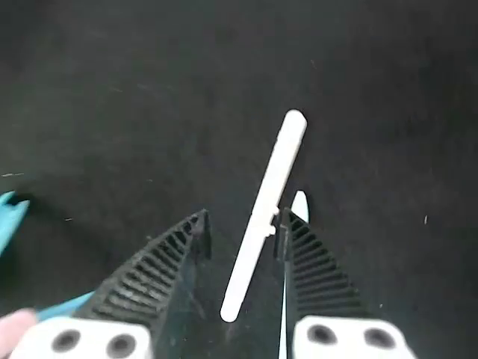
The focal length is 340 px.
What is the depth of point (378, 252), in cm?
21.0
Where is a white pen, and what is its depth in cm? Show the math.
Pixel: (268, 210)
Endpoints: (230, 322), (300, 112)
Apparent size = √((300 − 230)² + (322 − 112)²) = 221 px
Real size ≈ 15.1 cm
Depth = focal length × real size ÷ apparent size = 340 × 15.1 ÷ 221 = 23.2 cm
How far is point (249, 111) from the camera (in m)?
0.236
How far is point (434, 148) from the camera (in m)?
0.204
